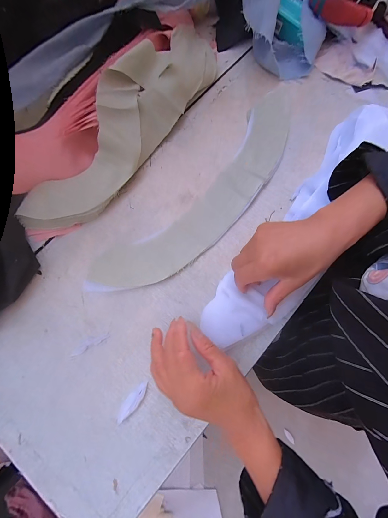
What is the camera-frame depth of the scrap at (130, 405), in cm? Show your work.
Edges: (147, 382), (117, 422)
Actual span across the view ≈ 6.6 cm
Span in pixels = √((147 - 117)² + (422 - 382)²) = 50 px
Focal length ≈ 220 px
Distance = focal length × actual span / span in pixels = 220 × 6.6 / 50 = 29.0 cm
